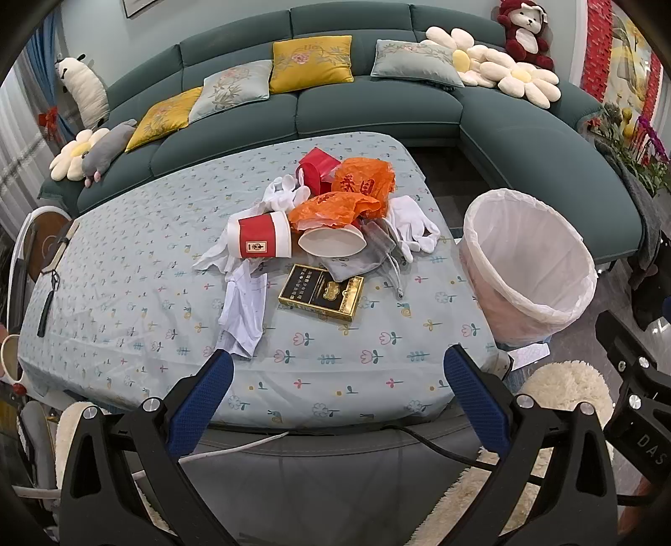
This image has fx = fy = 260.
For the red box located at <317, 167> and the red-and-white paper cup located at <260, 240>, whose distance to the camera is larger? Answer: the red box
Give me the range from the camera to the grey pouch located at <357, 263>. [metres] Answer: about 0.330 metres
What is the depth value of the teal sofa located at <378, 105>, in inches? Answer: about 33.4 inches
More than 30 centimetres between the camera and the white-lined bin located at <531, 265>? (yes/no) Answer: yes
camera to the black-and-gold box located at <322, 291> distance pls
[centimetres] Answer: about 30.5 centimetres
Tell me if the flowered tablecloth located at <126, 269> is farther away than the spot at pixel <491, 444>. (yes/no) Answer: yes
